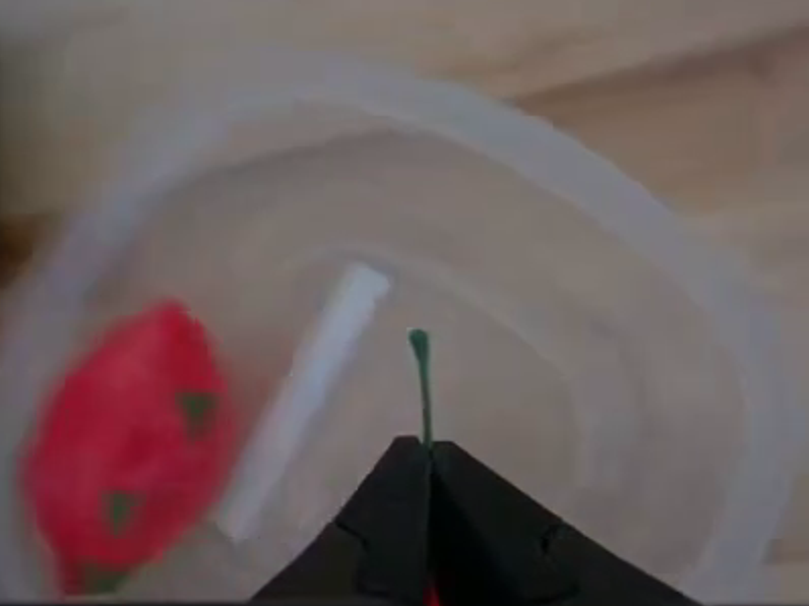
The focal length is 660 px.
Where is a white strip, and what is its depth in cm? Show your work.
Location: (324, 354)
Endpoints: (224, 533), (371, 268)
Size in the image = √((371 − 224)² + (533 − 268)²) = 303 px
Real size ≈ 9.0 cm
Depth = focal length × real size / size in the image = 660 × 9.0 / 303 = 19.6 cm
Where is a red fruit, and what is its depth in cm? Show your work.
Location: (129, 454)
Endpoints: (43, 535), (214, 364)
Size in the image = √((214 − 43)² + (535 − 364)²) = 242 px
Real size ≈ 5.8 cm
Depth = focal length × real size / size in the image = 660 × 5.8 / 242 = 15.8 cm
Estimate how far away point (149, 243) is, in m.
0.211
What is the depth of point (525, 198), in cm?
18.8
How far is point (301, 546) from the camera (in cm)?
19.3
